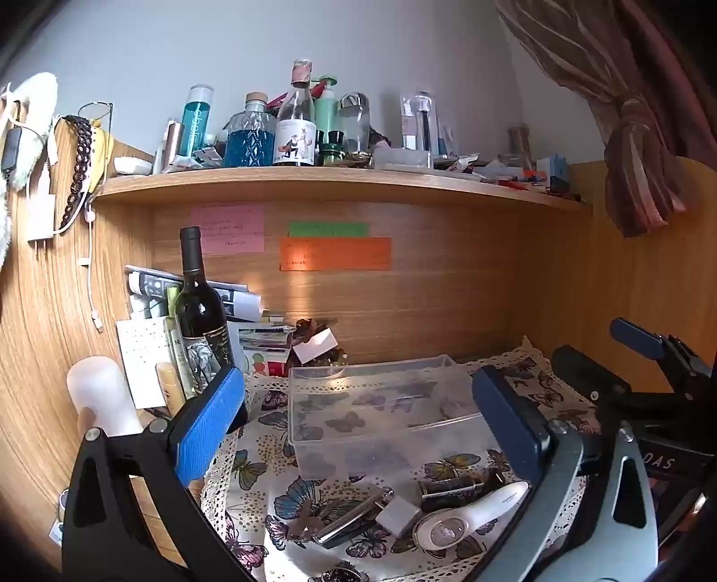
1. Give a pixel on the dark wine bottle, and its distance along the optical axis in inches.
200,314, 12 inches
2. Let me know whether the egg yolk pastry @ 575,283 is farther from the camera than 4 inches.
Egg yolk pastry not visible
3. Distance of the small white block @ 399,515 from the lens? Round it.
Approximately 8 inches
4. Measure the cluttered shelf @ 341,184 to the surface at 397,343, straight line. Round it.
Approximately 14 inches
